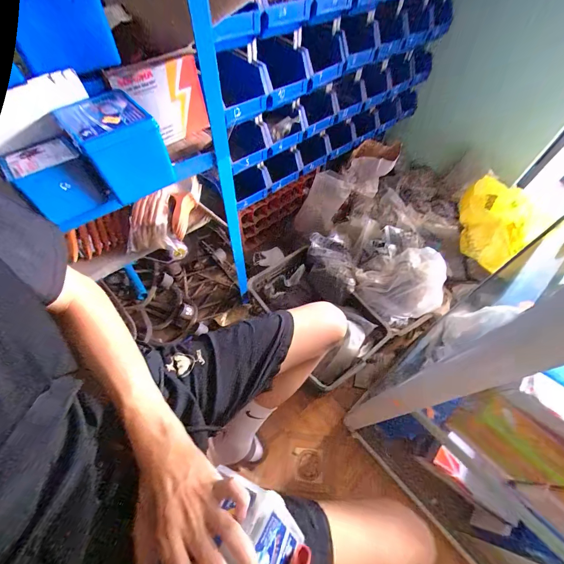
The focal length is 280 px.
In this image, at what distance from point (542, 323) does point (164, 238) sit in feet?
2.105

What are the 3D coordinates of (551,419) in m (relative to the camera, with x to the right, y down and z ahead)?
(0.382, 0.194, 0.390)

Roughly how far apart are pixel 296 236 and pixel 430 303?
0.618m

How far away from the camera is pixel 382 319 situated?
2.881 ft

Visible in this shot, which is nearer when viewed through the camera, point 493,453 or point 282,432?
point 493,453

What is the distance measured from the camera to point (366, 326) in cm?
88.3

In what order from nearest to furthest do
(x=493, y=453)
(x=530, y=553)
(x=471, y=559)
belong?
1. (x=493, y=453)
2. (x=530, y=553)
3. (x=471, y=559)

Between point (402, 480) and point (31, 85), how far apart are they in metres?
1.097

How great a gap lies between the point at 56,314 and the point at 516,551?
957 millimetres

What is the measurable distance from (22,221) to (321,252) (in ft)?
2.643

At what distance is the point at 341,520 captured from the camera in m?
0.394

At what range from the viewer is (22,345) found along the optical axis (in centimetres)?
27.1

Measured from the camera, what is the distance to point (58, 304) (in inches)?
12.93

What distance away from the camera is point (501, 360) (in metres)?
0.263

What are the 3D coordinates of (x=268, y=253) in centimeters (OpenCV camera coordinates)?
(-6.1, -12.8, 124.8)

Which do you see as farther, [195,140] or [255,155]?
[255,155]

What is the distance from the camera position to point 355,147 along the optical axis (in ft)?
3.724

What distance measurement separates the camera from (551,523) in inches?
17.22

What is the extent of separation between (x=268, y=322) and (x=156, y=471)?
29.4 centimetres

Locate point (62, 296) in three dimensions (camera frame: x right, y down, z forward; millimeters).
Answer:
(-266, 17, 336)

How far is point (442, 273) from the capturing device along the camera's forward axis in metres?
0.804

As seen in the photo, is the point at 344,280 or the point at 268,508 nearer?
the point at 268,508

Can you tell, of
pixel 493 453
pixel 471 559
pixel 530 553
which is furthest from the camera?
pixel 471 559
